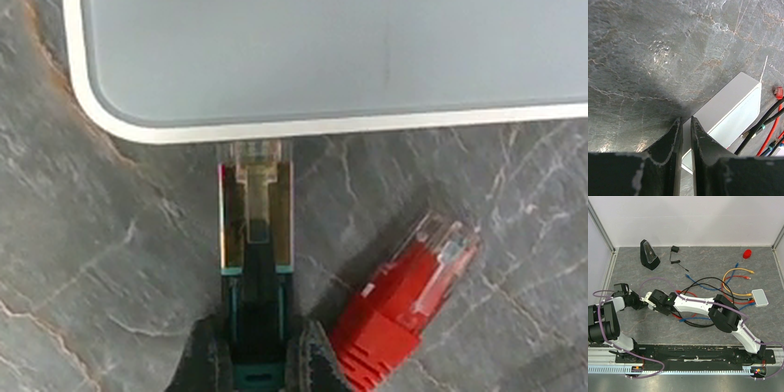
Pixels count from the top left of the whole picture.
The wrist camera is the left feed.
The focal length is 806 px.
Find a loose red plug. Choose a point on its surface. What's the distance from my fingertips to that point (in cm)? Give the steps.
Where the fingertips would meet: pixel (267, 335), depth ≈ 14.9 cm
Loose red plug: pixel (402, 294), depth ≈ 15.0 cm
Ahead = object depth - fingertip depth = 15.0 - 14.9 = 0.1 cm
Right of the fingertips ≈ 2.5 cm
Down from the fingertips ≈ -0.7 cm
Distance = sqrt(ahead^2 + right^2 + down^2) = sqrt(0.1^2 + 2.5^2 + (-0.7)^2) = 2.6 cm
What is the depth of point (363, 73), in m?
0.12
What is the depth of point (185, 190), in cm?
14.2
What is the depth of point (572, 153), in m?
0.15
